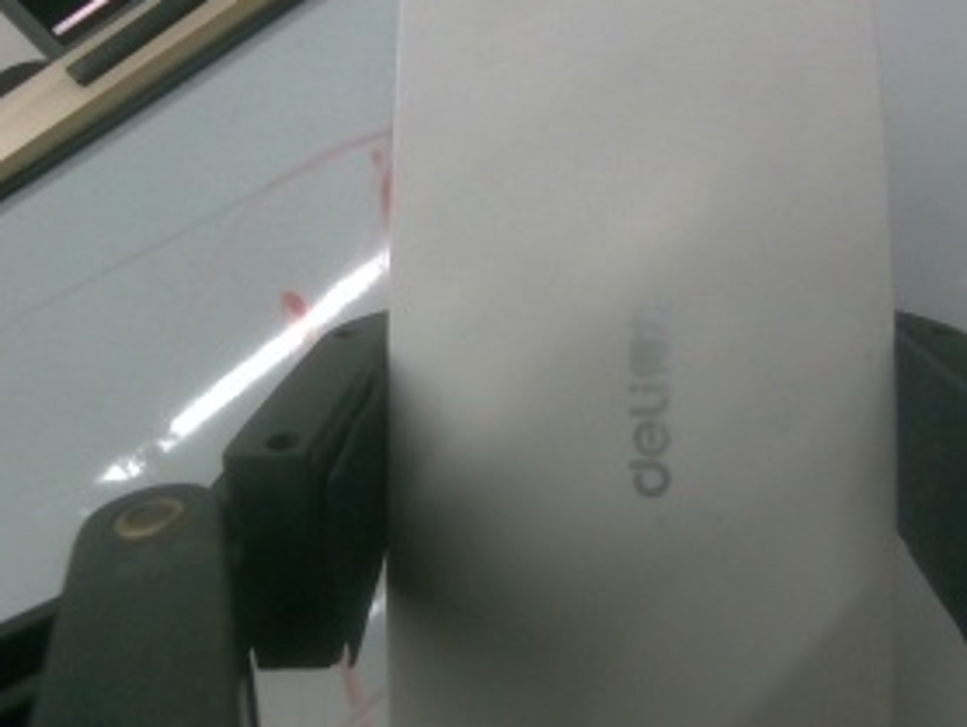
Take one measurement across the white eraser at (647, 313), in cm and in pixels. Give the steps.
Real size ≈ 6.0 cm
Opposite edges: (391, 313), (892, 313)
Size in pixels = 892 - 391 = 501 px
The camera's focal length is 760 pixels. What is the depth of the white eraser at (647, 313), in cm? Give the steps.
Distance from the camera = focal length × real size / size in pixels = 760 × 6.0 / 501 = 9.1 cm
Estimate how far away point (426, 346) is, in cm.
8.9
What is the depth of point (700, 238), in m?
0.09
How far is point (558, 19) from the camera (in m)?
0.09
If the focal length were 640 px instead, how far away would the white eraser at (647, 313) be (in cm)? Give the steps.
Distance from the camera = focal length × real size / size in pixels = 640 × 6.0 / 501 = 7.7 cm
